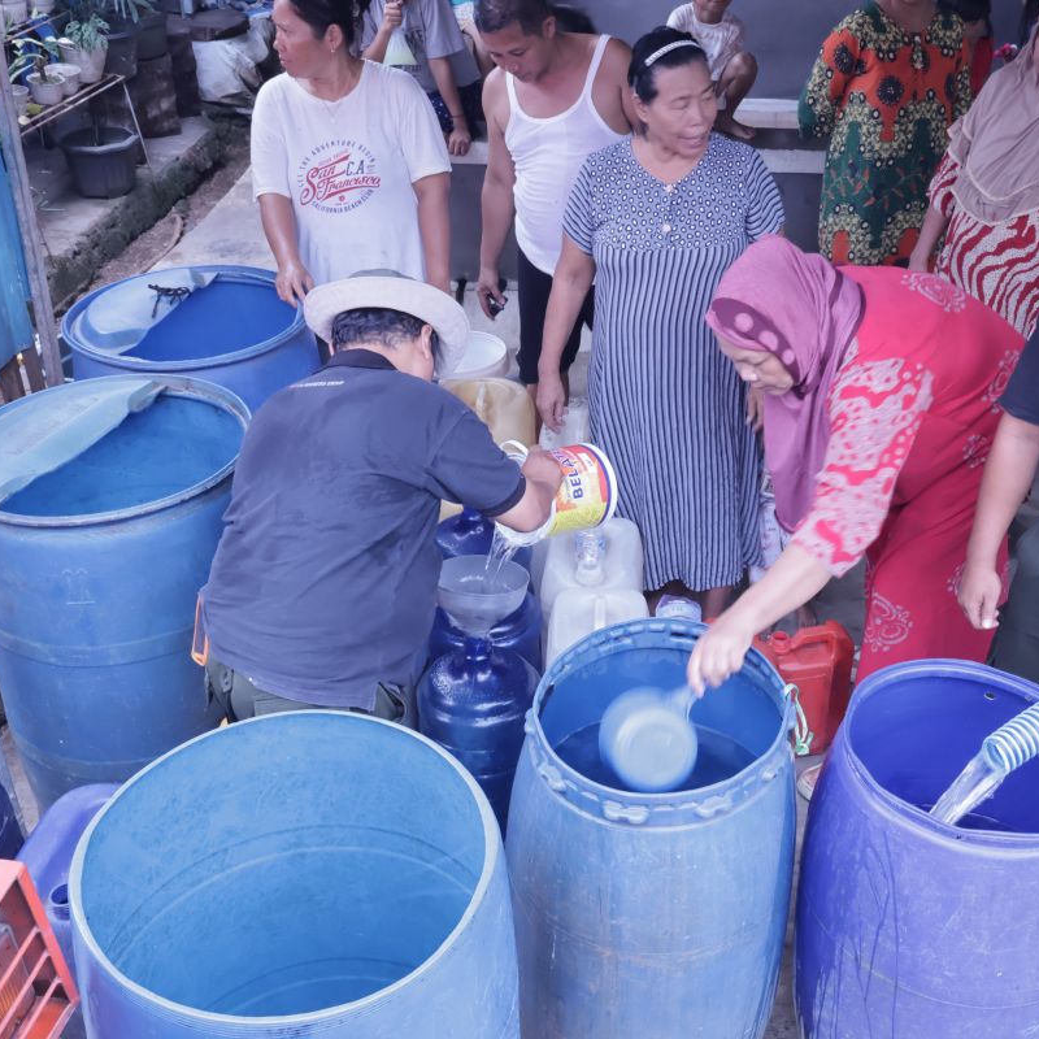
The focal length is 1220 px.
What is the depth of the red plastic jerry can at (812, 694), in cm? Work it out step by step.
Opposite edges: (804, 626), (804, 757)
Actual size ≈ 31.2 cm
Apparent size = 757 - 626 = 131 px
Distance from the camera = focal length × actual size / apparent size = 1220 × 31.2 / 131 = 290.6 cm
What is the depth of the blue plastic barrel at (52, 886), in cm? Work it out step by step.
Opposite edges: (115, 784), (70, 968)
Actual size ≈ 33.8 cm
Apparent size = √((115 - 70)² + (968 - 784)²) = 189 px
Distance from the camera = focal length × actual size / apparent size = 1220 × 33.8 / 189 = 218.2 cm
